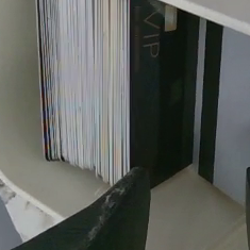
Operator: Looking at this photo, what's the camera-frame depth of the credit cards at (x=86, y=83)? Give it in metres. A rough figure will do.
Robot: From the lens, the credit cards at (x=86, y=83) are about 0.20 meters away.
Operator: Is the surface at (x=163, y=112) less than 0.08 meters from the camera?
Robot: no
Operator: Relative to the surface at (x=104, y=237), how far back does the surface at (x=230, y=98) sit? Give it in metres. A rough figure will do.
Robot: From the camera, the surface at (x=230, y=98) is more distant than the surface at (x=104, y=237) by 0.10 meters.
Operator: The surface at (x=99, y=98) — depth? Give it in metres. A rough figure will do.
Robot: From the lens, the surface at (x=99, y=98) is about 0.19 meters away.
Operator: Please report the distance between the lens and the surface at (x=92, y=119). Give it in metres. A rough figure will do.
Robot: The surface at (x=92, y=119) sits 0.20 meters from the camera.
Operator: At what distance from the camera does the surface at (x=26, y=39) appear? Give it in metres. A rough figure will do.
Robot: The picture puts the surface at (x=26, y=39) at a depth of 0.21 meters.
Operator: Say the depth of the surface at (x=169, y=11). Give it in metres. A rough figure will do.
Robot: The estimated depth of the surface at (x=169, y=11) from the camera is 0.19 meters.
